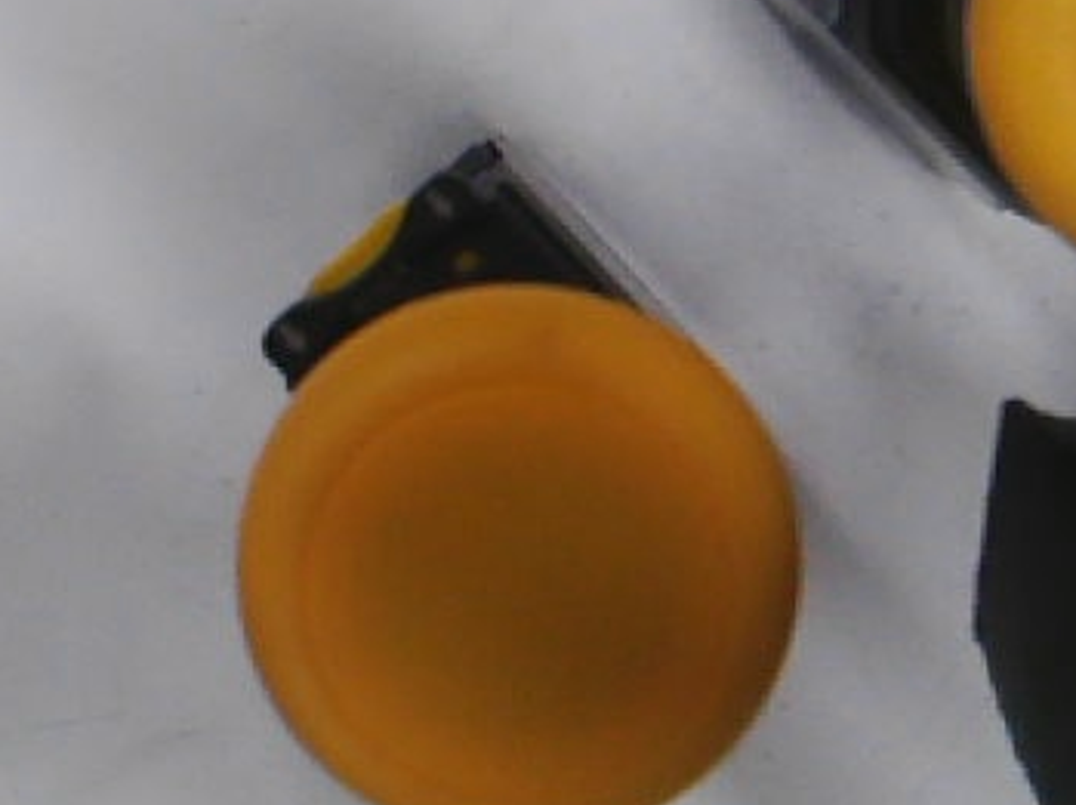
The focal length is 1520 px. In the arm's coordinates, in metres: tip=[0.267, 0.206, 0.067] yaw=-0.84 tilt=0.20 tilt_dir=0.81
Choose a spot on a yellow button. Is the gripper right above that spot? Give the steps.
Yellow button: at (519, 556)
Going straight down, the gripper lands at: (459, 616)
Error right in the image ≈ 0.003 m
Error up in the image ≈ 0.011 m
Image right, in the arm's axes = (cos(yaw), sin(yaw)) = (cos(-0.84), sin(-0.84)) = (0.667, -0.745)
Image up, in the arm's axes = (-sin(yaw), cos(yaw)) = (0.745, 0.667)
Move = error right * image right + error up * image up = 0.003 * (0.667, -0.745) + 0.011 * (0.745, 0.667) = (0.010, 0.005) m
New position = tip + move = (0.267, 0.206) + (0.010, 0.005) = (0.277, 0.211) m
Distance to move = sqrt(0.010^2 + 0.005^2) = 0.011 m
Lined up (within 0.02 m)? 0.011 < 0.02, so yes
